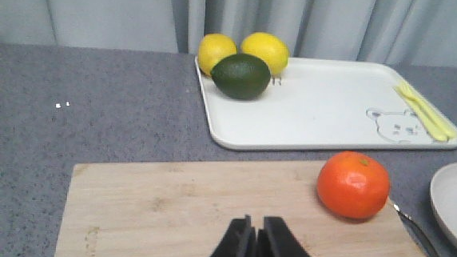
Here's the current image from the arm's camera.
* **the dark green lime_width:** 2.8 inches
